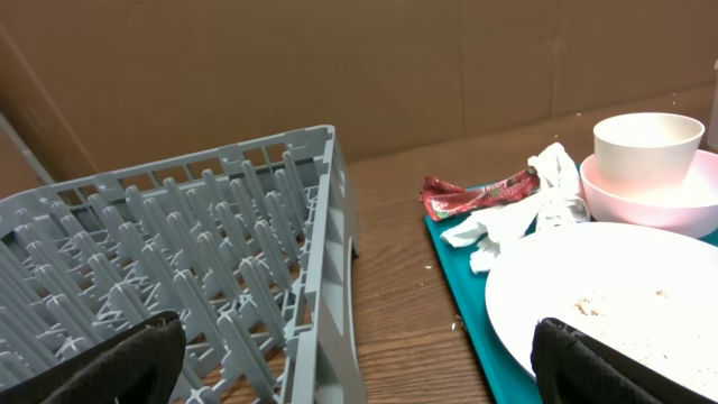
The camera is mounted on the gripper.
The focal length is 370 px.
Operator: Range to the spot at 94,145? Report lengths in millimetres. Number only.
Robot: 586
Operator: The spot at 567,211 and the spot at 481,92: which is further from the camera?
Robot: spot at 481,92
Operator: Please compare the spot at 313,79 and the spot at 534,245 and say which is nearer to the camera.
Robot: spot at 534,245
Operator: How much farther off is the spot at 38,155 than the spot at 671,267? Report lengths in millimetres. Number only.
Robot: 313
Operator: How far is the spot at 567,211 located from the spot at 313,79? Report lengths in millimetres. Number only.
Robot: 394
